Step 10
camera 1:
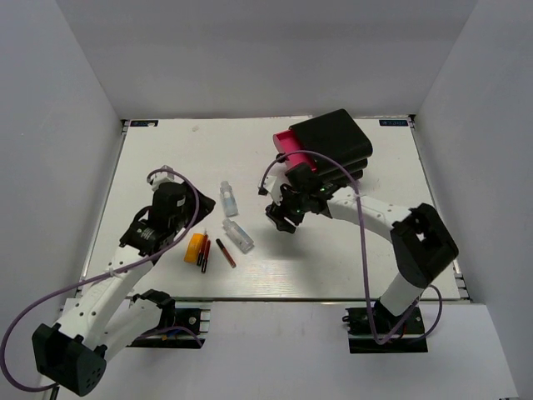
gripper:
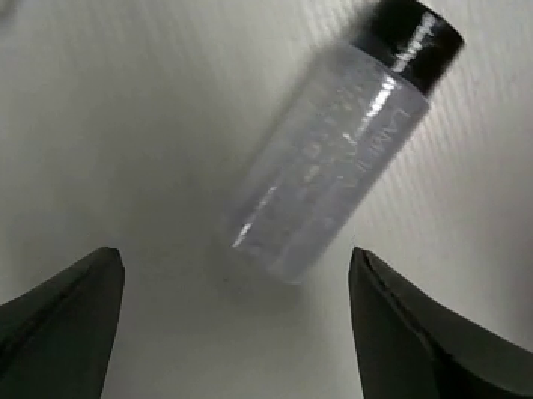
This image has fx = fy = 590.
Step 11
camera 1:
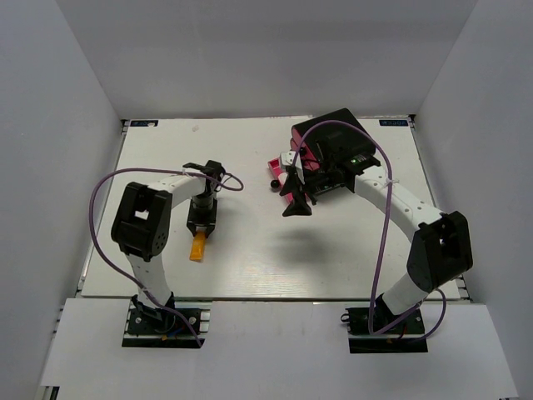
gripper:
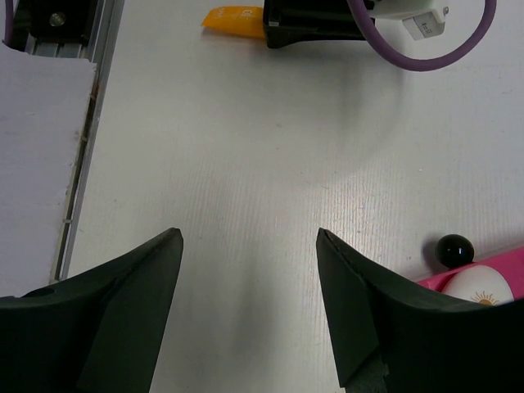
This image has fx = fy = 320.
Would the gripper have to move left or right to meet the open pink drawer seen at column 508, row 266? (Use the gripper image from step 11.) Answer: right
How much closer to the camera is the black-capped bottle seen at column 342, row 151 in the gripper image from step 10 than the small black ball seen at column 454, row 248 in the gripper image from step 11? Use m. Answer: 0.098 meters
